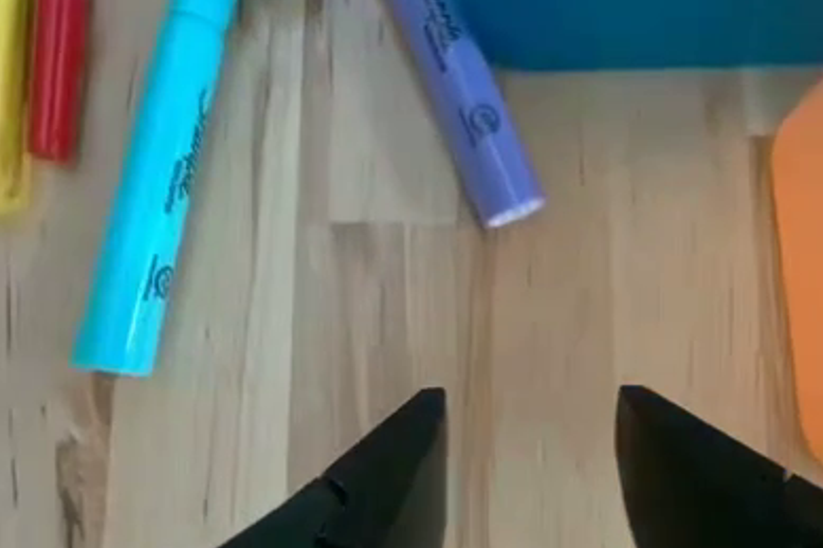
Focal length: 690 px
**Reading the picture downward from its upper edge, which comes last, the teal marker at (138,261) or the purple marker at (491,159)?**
the teal marker

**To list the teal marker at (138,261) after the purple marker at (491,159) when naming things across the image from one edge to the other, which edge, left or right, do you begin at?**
right

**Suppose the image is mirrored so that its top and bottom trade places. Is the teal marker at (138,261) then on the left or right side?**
left

